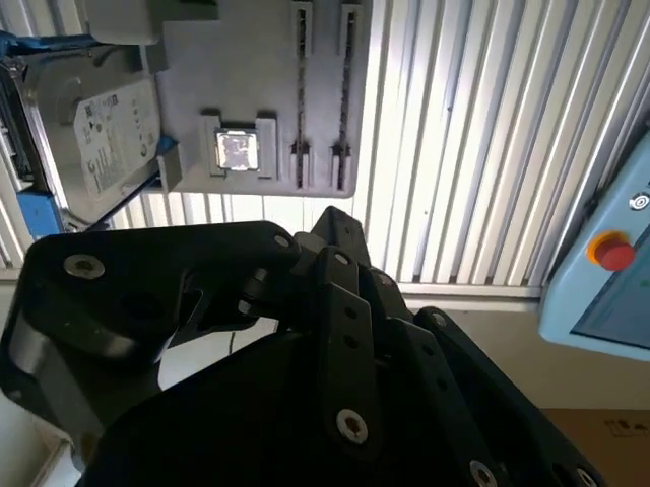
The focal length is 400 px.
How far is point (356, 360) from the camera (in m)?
0.078
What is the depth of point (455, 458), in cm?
6.4
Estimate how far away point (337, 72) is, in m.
0.319
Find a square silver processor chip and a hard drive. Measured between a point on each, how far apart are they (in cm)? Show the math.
Square silver processor chip: pixel (236, 147), depth ≈ 34.0 cm
Hard drive: pixel (79, 114), depth ≈ 23.0 cm
Difference in the image plane ≈ 6.7 cm
Depth difference = 34.0 - 23.0 = 11.0 cm
Distance = √(difference in the image plane² + depth difference²) = √(6.7² + 11.0²) = 12.9 cm
